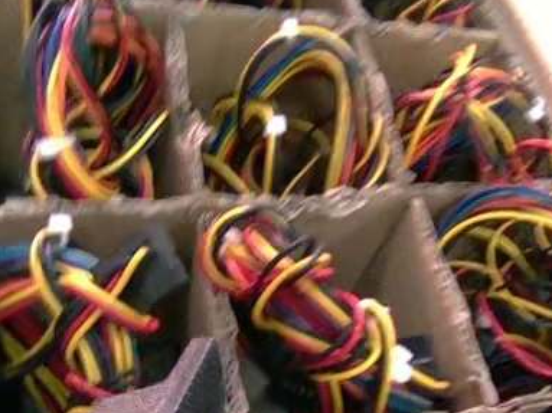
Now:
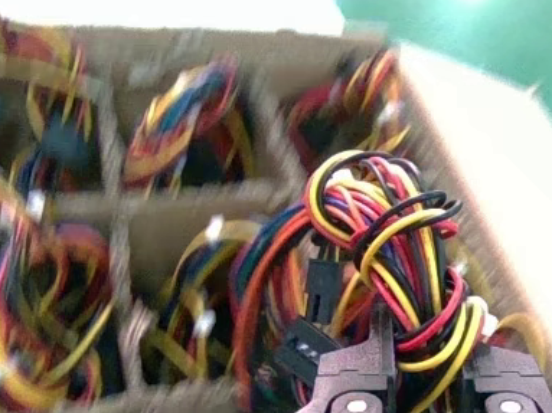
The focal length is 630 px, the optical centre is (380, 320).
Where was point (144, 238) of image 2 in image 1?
[200, 48]
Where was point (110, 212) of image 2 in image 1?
[166, 11]
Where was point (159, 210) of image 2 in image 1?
[219, 18]
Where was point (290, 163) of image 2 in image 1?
[352, 1]
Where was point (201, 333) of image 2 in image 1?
[270, 139]
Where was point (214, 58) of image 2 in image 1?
out of view
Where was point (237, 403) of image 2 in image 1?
[311, 216]
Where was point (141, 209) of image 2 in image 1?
[201, 13]
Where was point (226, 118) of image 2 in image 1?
out of view
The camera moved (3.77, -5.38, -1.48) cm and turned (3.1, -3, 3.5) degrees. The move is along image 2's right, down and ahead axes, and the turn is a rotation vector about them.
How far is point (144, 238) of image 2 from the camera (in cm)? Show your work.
In image 1: (200, 48)
Lens distortion: small
Without the rotation = (200, 48) rotated by (-3.1, 3, -3.5) degrees = (224, 101)
Disparity in y = 101 - 238 = -137 px
Pixels from centre = 101 - 320 = -219 px
Depth = (focal length * move down - pixels from centre * move ahead) / disparity = (630 * (-5.38) - (-219) * (-1.48)) / (-137) = (-3389.4 - 324.12) / (-137) = -3713.52 / (-137) = 27.1 cm
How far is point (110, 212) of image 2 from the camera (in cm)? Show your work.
In image 1: (166, 11)
Lens distortion: small
Without the rotation = (166, 11) rotated by (-3.1, 3, -3.5) degrees = (190, 69)
Disparity in y = 69 - 212 = -143 px
Pixels from centre = 69 - 320 = -251 px
Depth = (focal length * move down - pixels from centre * move ahead) / disparity = (630 * (-5.38) - (-251) * (-1.48)) / (-143) = (-3389.4 - 371.48) / (-143) = -3760.88 / (-143) = 26.3 cm
